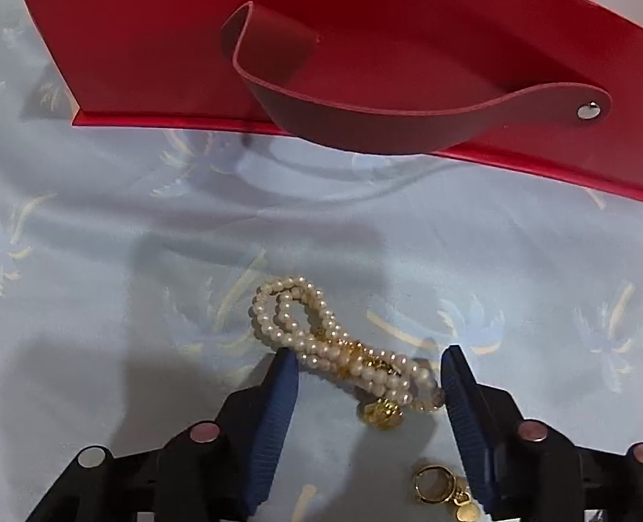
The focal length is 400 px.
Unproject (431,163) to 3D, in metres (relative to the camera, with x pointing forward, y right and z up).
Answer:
(0.165, 0.047, 0.042)

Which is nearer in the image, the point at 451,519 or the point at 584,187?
the point at 451,519

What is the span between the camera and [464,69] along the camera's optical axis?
122mm

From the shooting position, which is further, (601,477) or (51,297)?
(51,297)

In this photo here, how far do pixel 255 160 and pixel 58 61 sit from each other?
0.103 meters

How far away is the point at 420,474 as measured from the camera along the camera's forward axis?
0.117 meters

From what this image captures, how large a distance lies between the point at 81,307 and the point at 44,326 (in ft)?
0.065

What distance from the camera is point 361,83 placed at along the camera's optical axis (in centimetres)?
13.6

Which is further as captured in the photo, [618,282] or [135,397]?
[618,282]

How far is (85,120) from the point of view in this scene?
0.164 meters

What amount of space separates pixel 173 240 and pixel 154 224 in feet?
0.039

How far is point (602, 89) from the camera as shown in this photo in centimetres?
11.3

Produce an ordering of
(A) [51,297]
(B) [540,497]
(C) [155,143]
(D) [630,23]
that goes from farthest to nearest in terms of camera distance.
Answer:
(C) [155,143]
(A) [51,297]
(D) [630,23]
(B) [540,497]

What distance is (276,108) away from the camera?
110 millimetres

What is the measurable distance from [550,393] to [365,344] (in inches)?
2.98

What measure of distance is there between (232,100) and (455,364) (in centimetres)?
13.0

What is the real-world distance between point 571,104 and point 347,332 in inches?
4.72

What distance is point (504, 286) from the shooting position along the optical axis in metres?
0.145

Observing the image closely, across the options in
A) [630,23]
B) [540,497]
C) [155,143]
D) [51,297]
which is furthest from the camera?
[155,143]

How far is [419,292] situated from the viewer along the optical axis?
142 millimetres

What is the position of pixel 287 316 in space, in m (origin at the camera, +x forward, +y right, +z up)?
(0.134, -0.012, -0.019)

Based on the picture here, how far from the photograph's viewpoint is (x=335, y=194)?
156 millimetres

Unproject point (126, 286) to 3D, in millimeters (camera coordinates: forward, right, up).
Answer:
(137, -73, -10)
